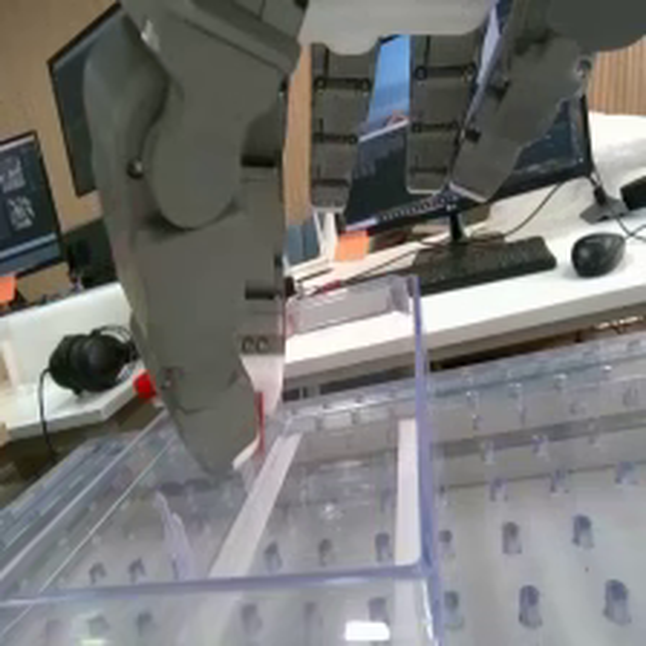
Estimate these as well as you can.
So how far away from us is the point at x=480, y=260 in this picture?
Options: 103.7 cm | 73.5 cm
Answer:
73.5 cm
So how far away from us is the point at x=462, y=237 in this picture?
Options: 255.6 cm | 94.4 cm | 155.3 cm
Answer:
94.4 cm
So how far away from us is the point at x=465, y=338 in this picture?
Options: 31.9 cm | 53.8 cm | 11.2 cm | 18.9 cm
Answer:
53.8 cm
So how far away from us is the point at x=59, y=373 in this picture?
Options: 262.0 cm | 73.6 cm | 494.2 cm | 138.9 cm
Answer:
73.6 cm
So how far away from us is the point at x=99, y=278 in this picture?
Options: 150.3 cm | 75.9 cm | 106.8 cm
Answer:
106.8 cm
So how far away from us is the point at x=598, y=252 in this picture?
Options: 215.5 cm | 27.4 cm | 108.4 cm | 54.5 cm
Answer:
54.5 cm
